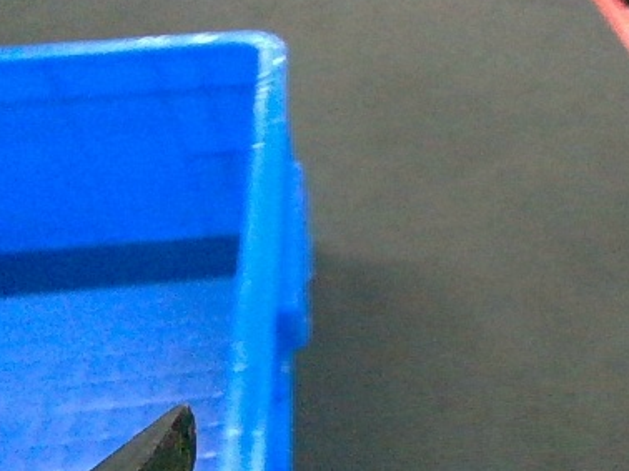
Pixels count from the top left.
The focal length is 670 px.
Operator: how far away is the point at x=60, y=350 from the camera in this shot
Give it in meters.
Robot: Close to 0.473 m.
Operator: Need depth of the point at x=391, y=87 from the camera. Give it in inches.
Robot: Depth: 28.9 in.
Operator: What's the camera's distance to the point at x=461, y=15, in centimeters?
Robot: 85.9 cm from the camera.
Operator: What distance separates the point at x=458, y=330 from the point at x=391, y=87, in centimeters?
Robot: It comes to 35.8 cm.
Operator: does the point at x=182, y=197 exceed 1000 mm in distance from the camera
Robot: Nope.
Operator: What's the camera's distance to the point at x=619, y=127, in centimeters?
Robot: Estimated at 64.1 cm.
